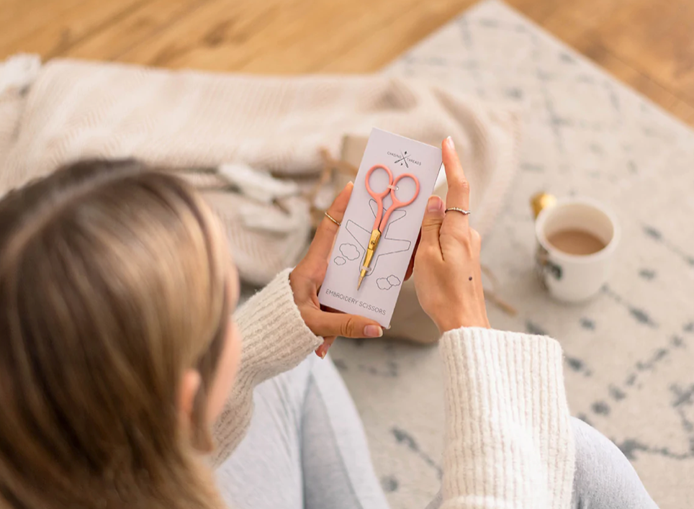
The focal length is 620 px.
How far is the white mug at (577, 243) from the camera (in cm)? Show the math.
Edge pixels: (577, 197), (577, 302)
Physical size: about 16.7 cm
Apparent size = 302 - 197 = 105 px
Depth = focal length * physical size / apparent size = 620 * 16.7 / 105 = 98.6 cm
